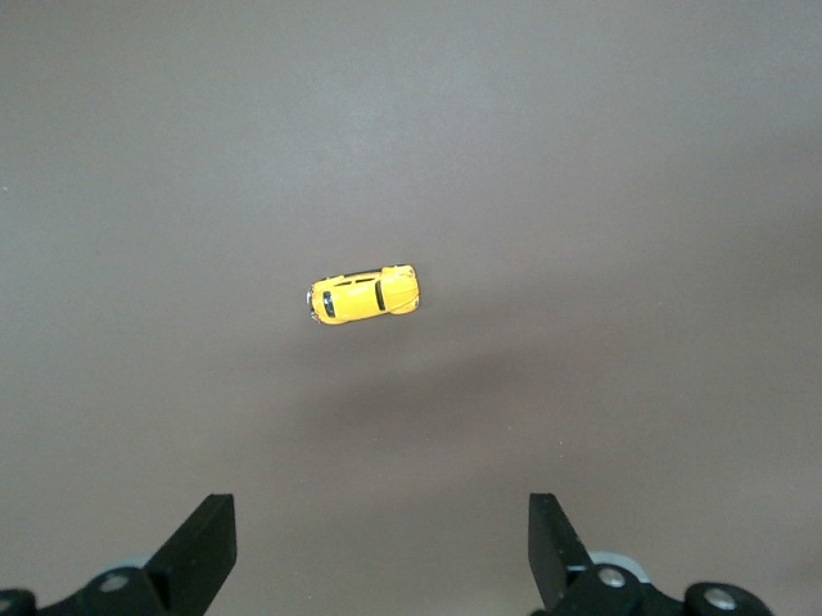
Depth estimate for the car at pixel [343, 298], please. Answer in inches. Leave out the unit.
18.6

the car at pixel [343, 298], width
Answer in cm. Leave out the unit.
4.5

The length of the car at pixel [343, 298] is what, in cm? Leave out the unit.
10.7

